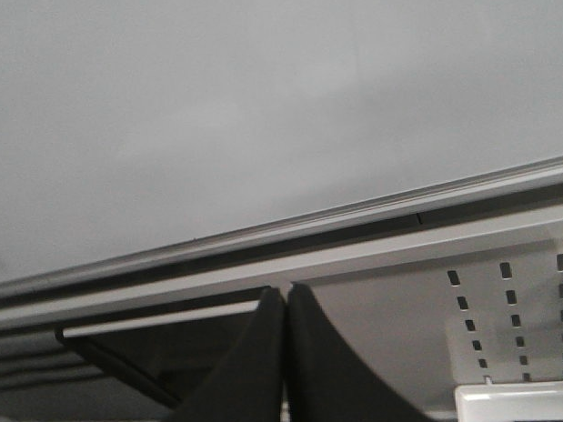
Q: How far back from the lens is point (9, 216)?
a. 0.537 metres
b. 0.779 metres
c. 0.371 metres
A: c
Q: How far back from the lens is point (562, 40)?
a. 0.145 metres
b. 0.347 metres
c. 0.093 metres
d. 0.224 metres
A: d
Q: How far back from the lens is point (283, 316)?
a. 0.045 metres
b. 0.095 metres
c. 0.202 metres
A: b
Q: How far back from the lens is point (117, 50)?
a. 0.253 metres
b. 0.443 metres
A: a
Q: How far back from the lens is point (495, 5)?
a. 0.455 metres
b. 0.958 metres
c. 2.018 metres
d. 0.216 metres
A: d
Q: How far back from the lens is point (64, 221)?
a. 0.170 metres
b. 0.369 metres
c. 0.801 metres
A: b
